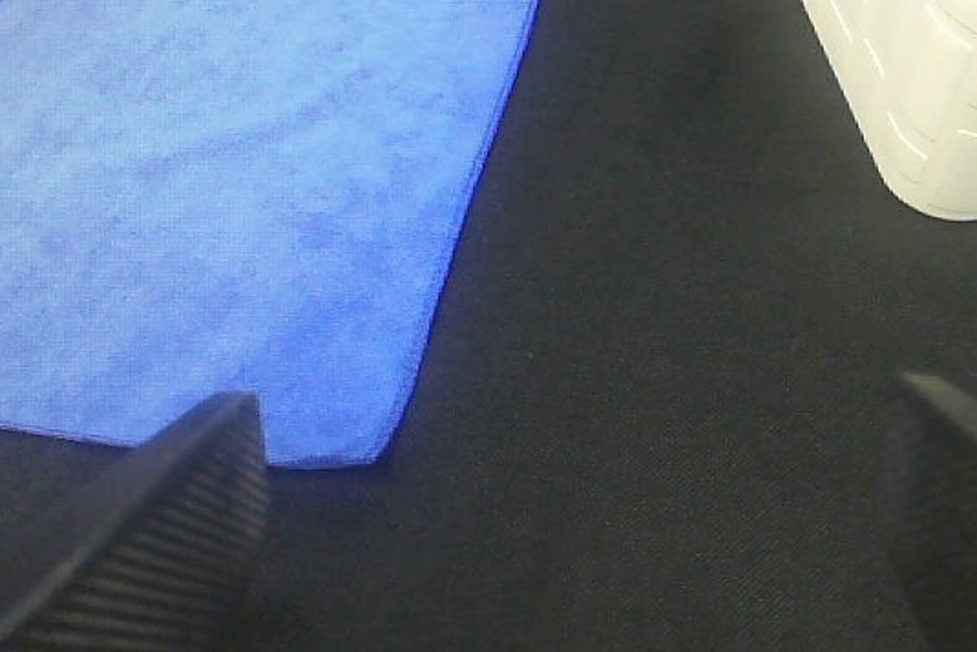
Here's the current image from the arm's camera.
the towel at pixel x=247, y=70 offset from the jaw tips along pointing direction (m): 0.399
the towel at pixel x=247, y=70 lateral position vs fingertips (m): 0.164 to the left
